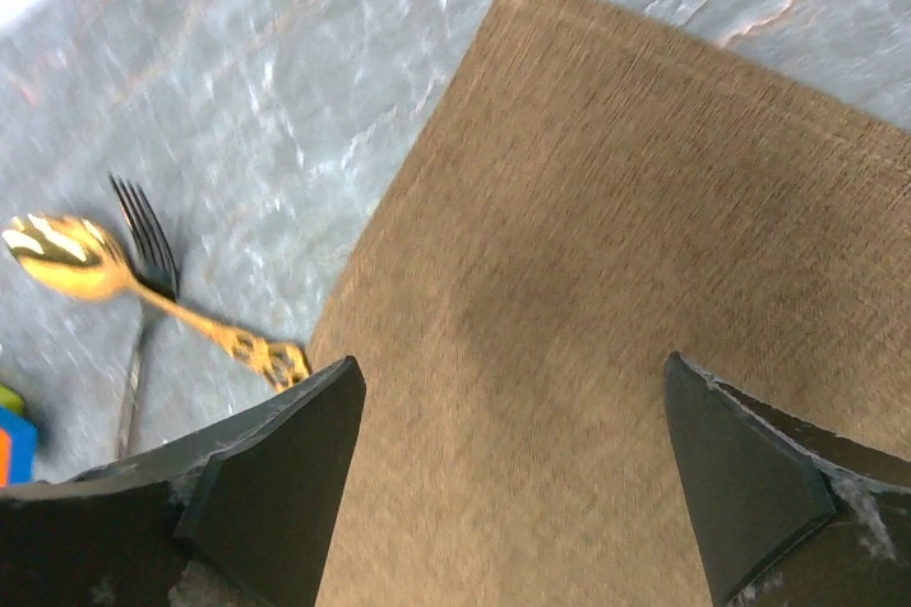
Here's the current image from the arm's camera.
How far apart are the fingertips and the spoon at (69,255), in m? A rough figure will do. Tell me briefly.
Estimated at 0.22 m.
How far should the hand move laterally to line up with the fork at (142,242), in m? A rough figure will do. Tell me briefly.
Something like 0.16 m to the left.
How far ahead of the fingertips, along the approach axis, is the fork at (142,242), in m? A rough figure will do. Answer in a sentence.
The fork at (142,242) is 0.09 m ahead.
